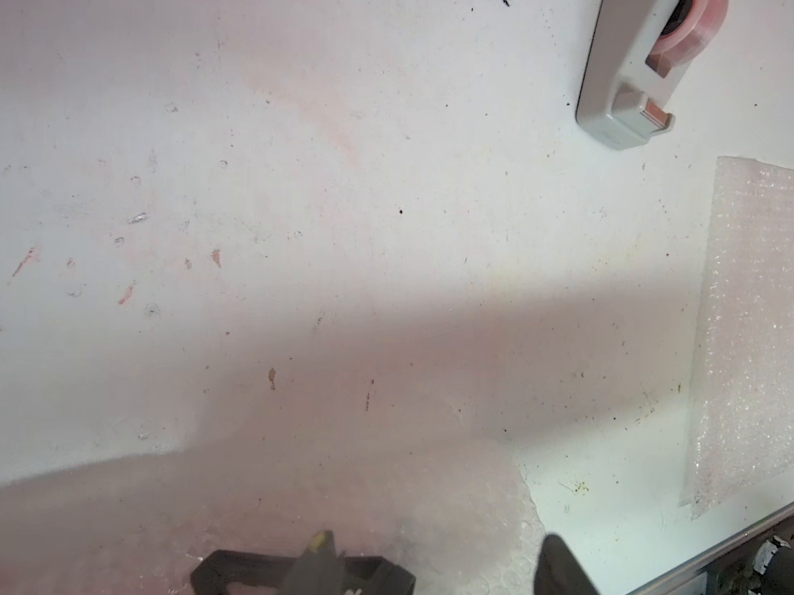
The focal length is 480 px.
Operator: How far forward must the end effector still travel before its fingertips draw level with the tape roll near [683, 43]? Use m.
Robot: 0.259
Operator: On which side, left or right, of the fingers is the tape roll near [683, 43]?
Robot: right
